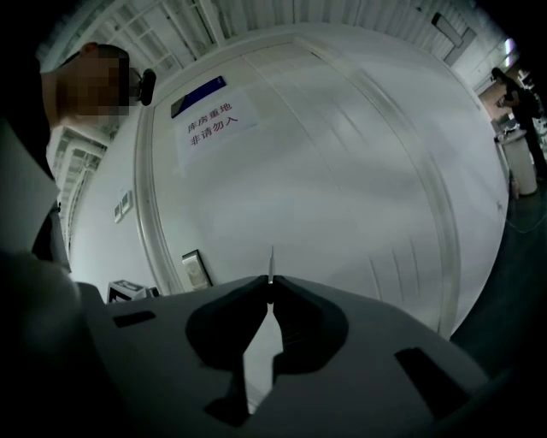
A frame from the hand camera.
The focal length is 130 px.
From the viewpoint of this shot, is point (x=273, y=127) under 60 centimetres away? Yep.
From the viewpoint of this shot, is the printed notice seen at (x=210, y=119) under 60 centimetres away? Yep.
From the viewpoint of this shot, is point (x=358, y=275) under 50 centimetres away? Yep.
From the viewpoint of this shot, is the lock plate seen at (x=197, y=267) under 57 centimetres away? Yep.
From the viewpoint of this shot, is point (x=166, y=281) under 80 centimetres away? Yep.
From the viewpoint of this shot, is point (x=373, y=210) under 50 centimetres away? Yep.
